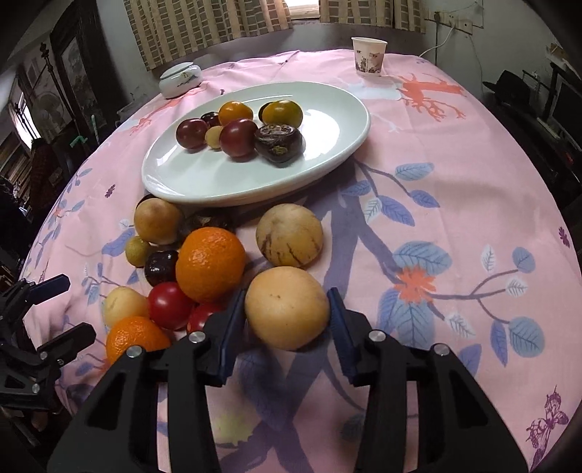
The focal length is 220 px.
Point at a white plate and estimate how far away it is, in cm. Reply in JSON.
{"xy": [334, 127], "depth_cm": 22.1}
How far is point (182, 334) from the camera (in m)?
0.13
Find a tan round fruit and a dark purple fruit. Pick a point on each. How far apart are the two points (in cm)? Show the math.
Tan round fruit: pixel (286, 302), depth ≈ 10.0 cm
Dark purple fruit: pixel (277, 143), depth ≈ 18.2 cm
Offset in the image plane ≈ 11.2 cm
Depth offset = 18.2 - 10.0 = 8.2 cm
Straight-line distance = sqrt(offset in the image plane^2 + depth offset^2) = sqrt(11.2^2 + 8.2^2) = 13.9 cm
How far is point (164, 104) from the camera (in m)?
0.48
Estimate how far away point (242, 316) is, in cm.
10.7
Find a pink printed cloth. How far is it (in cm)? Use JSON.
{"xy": [447, 240], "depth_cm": 13.3}
